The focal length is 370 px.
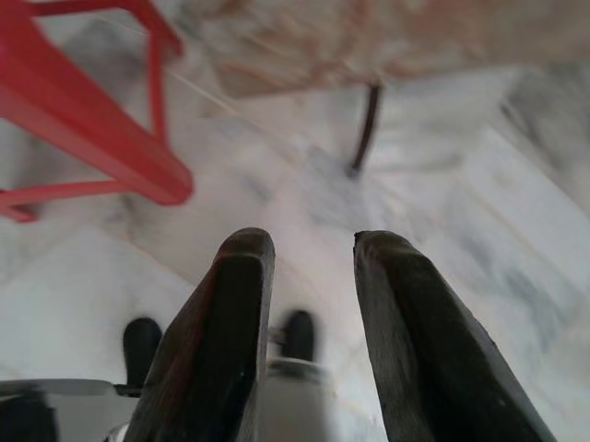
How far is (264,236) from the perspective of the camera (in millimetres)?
89

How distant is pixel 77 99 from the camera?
376mm

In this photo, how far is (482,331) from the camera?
6.3 cm

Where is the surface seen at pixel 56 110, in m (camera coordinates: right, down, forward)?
(-0.233, -0.104, 0.358)

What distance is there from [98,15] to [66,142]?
0.545m

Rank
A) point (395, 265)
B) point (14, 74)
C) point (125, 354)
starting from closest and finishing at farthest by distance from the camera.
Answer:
1. point (395, 265)
2. point (14, 74)
3. point (125, 354)

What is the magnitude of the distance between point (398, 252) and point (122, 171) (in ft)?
1.670

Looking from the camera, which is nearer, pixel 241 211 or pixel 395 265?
pixel 395 265

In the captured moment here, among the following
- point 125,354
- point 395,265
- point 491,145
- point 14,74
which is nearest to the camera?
point 395,265

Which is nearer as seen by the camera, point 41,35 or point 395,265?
point 395,265

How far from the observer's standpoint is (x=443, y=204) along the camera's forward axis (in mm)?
714

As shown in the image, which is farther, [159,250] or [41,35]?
[159,250]

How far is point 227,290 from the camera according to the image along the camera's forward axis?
6.6cm

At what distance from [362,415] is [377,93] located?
1.756 ft

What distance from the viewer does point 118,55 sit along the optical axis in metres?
0.760

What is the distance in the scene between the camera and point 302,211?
69.6cm

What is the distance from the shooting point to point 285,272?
2.231 ft

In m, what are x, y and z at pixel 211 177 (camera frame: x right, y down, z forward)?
(-0.159, -0.077, 0.701)

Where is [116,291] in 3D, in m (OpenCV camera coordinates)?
(-0.324, 0.132, 0.668)

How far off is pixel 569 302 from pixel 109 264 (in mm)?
859

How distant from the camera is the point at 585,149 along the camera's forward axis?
29.83 inches

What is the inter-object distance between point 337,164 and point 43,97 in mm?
484

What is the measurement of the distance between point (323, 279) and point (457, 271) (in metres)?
0.254
